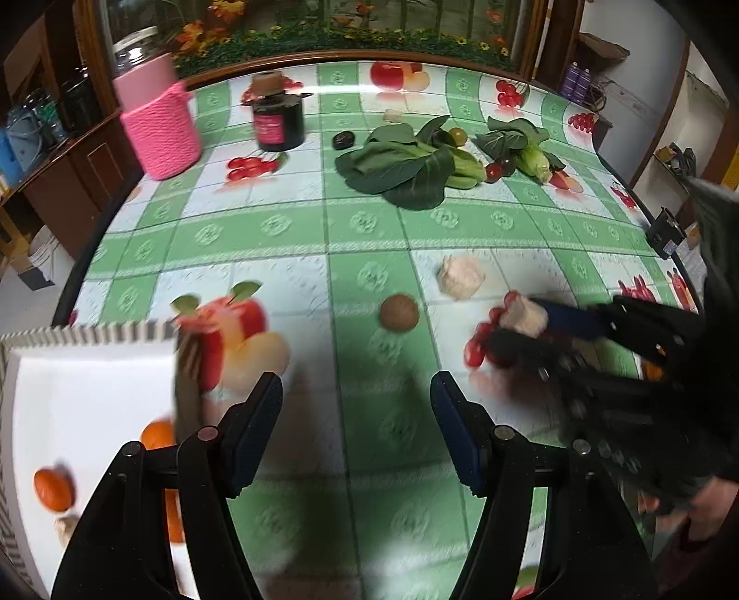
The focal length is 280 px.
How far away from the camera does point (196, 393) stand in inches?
5.16

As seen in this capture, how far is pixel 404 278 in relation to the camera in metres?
0.186

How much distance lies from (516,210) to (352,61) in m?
0.311

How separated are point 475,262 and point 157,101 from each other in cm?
32.4

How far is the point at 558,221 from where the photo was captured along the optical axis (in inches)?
9.15

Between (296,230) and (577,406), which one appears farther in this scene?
(296,230)

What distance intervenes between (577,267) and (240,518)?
313 mm

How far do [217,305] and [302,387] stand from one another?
0.080 metres

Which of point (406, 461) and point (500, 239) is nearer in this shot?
point (406, 461)

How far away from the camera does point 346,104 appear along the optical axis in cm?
33.3

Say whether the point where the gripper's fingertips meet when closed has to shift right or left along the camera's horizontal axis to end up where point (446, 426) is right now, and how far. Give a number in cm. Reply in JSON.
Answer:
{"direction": "right", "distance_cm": 3.3}

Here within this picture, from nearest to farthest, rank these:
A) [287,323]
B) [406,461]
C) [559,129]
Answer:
1. [406,461]
2. [287,323]
3. [559,129]

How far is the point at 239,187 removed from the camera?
0.238 meters

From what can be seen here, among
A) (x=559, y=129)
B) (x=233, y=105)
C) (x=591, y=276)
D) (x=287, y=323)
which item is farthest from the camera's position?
(x=559, y=129)

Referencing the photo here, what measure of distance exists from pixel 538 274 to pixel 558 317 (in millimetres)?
72

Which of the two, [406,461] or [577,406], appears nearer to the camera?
[577,406]

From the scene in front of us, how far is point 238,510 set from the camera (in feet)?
0.358

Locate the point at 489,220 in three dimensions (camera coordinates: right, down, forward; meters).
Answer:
(0.116, -0.072, 0.222)

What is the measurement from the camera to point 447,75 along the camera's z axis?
315mm

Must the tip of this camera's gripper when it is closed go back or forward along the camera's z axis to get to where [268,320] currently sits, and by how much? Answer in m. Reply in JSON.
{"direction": "forward", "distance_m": 0.037}

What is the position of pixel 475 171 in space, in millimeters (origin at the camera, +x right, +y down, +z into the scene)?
(110, -121, 227)

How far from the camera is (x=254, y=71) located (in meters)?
0.300

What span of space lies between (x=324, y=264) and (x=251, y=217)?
0.081 m

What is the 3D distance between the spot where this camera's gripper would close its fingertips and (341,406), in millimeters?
25

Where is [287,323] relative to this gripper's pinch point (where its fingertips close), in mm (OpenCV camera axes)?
(-41, -23, 36)

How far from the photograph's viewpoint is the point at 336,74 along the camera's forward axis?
31.4 cm

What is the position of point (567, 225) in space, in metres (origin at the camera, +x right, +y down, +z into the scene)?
(0.223, -0.082, 0.232)
